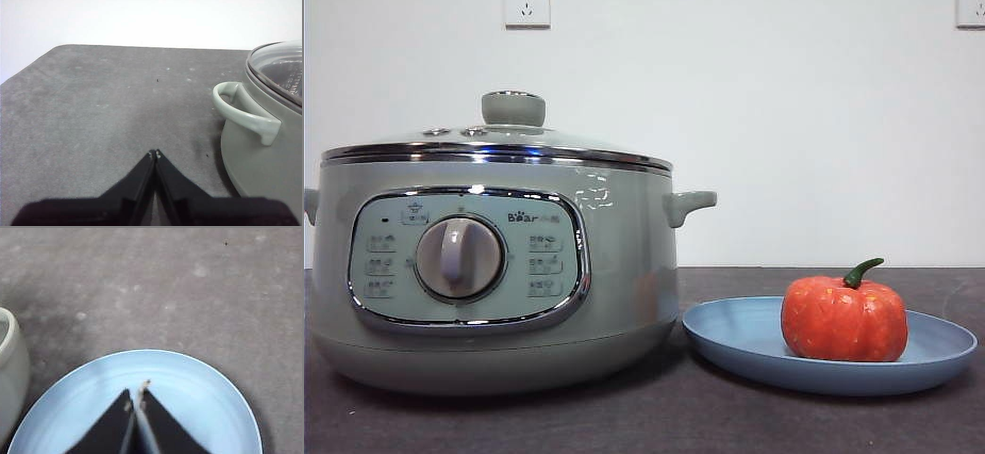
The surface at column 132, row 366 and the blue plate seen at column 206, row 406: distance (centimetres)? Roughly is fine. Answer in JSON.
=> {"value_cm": 8}
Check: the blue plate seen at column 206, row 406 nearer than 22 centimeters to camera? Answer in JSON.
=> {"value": false}
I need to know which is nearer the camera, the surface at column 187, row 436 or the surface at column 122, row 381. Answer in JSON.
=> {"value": "surface at column 187, row 436"}
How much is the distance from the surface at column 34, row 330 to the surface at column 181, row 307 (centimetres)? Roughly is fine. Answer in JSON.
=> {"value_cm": 17}
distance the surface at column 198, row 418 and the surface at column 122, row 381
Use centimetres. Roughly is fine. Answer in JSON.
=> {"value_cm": 8}
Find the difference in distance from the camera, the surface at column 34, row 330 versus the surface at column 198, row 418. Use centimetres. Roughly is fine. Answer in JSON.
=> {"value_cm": 11}
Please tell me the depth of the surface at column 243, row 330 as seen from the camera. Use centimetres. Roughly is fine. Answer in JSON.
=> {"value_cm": 44}
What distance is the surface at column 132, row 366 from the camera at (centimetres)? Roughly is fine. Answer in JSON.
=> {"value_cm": 41}
